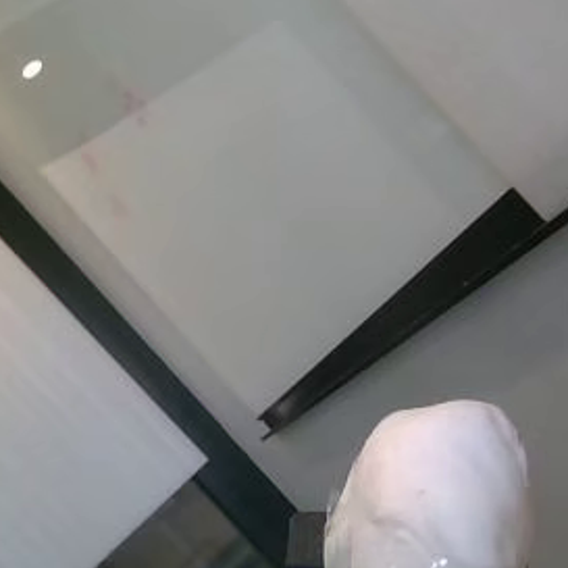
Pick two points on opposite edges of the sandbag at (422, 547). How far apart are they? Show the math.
True span ≈ 3.6 cm
Edges: (325, 544), (527, 551)
Span in pixels = √((527 − 325)² + (551 − 544)²) = 202 px
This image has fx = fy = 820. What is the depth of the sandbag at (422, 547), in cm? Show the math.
Distance = focal length × true span / span in pixels = 820 × 3.6 / 202 = 14.6 cm
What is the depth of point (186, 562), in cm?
235.8
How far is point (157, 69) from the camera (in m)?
1.147
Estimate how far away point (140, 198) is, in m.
1.565
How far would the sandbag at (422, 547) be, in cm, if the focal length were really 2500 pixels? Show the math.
Distance = focal length × true span / span in pixels = 2500 × 3.6 / 202 = 44.6 cm
